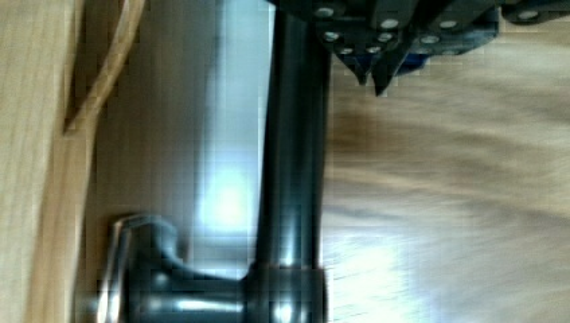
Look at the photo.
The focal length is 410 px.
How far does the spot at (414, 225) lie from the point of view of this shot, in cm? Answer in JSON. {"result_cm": 19.9}
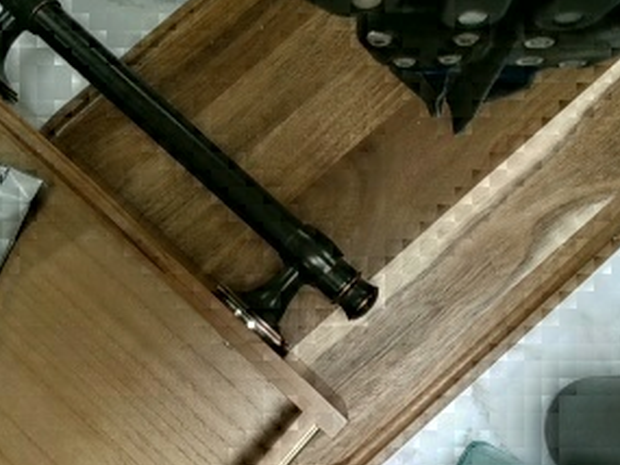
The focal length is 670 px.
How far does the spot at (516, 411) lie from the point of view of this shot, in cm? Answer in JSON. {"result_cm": 42.9}
